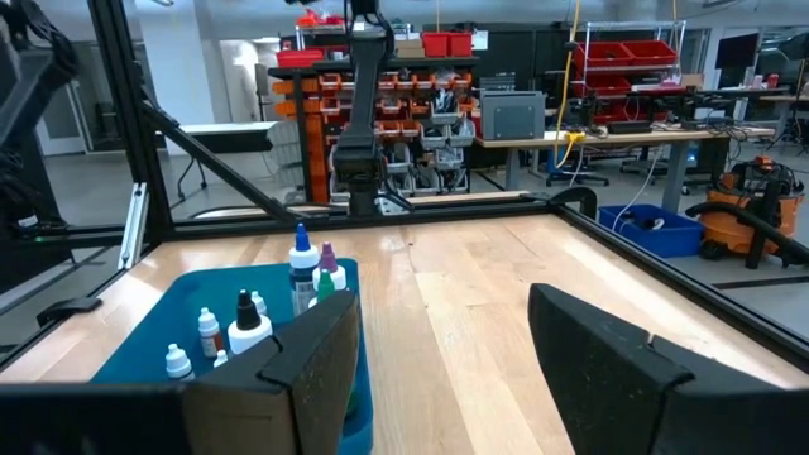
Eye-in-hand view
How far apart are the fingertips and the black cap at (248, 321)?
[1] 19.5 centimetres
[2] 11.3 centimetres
[1]
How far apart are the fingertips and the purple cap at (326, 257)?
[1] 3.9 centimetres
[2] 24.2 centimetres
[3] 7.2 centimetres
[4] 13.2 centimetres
[2]
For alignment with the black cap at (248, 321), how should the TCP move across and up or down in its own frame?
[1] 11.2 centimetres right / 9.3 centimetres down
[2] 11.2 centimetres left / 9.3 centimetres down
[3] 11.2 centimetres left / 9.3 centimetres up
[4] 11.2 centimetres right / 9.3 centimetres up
[2]
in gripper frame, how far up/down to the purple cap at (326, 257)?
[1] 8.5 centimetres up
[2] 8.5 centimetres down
[2]
